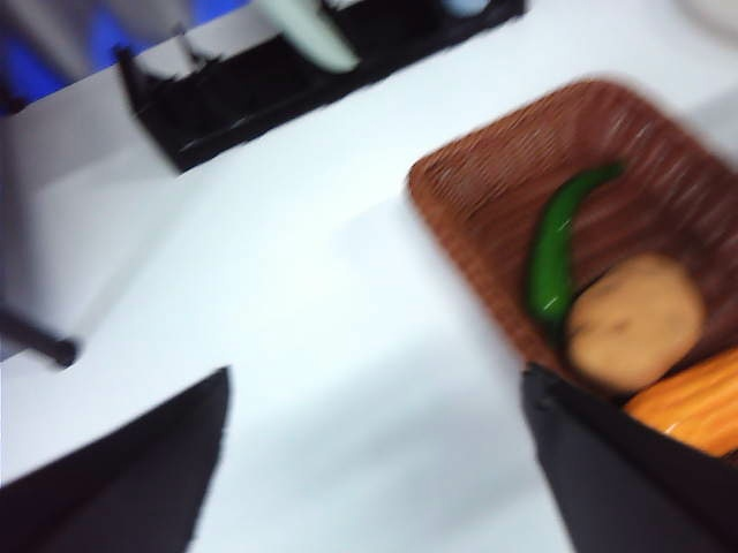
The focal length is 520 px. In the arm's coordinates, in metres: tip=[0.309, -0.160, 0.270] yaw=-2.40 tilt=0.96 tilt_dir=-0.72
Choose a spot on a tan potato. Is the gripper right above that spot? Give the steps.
Tan potato: at (634, 324)
Where the gripper would land: (440, 532)
Error right in the picture ≈ 0.121 m
Error up in the picture ≈ 0.091 m
Picture right, in the arm's axes = (cos(yaw), sin(yaw)) = (cos(-2.40), sin(-2.40)) = (-0.737, -0.675)
Picture up, in the arm's axes = (-sin(yaw), cos(yaw)) = (0.675, -0.737)
Move = error right × picture right + error up × picture up = 0.121 × (-0.737, -0.675) + 0.091 × (0.675, -0.737) = (-0.028, -0.149) m
Goal = tip + move = (0.309, -0.160) + (-0.028, -0.149) = (0.281, -0.309) m
Length of the move = √((-0.028)² + (-0.149)²) = 0.152 m
Lined up (within 0.02 m)? 0.152 ≥ 0.02, so no
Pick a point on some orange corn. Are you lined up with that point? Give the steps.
Orange corn: at (692, 408)
Where the gripper would land: (440, 532)
Error right in the picture ≈ 0.142 m
Error up in the picture ≈ 0.045 m
Picture right, in the arm's axes = (cos(yaw), sin(yaw)) = (cos(-2.40), sin(-2.40)) = (-0.737, -0.675)
Picture up, in the arm's axes = (-sin(yaw), cos(yaw)) = (0.675, -0.737)
Move = error right × picture right + error up × picture up = 0.142 × (-0.737, -0.675) + 0.045 × (0.675, -0.737) = (-0.074, -0.129) m
Goal = tip + move = (0.309, -0.160) + (-0.074, -0.129) = (0.235, -0.289) m
Length of the move = √((-0.074)² + (-0.129)²) = 0.149 m
Lined up (within 0.02 m)? 0.149 ≥ 0.02, so no
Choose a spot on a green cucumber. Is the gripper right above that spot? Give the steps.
Green cucumber: at (554, 247)
Where the gripper would land: (440, 532)
Error right in the picture ≈ 0.097 m
Error up in the picture ≈ 0.172 m
Picture right, in the arm's axes = (cos(yaw), sin(yaw)) = (cos(-2.40), sin(-2.40)) = (-0.737, -0.675)
Picture up, in the arm's axes = (-sin(yaw), cos(yaw)) = (0.675, -0.737)
Move = error right × picture right + error up × picture up = 0.097 × (-0.737, -0.675) + 0.172 × (0.675, -0.737) = (0.045, -0.192) m
Goal = tip + move = (0.309, -0.160) + (0.045, -0.192) = (0.354, -0.352) m
Length of the move = √(0.045² + (-0.192)²) = 0.197 m
Lined up (within 0.02 m)? 0.197 ≥ 0.02, so no
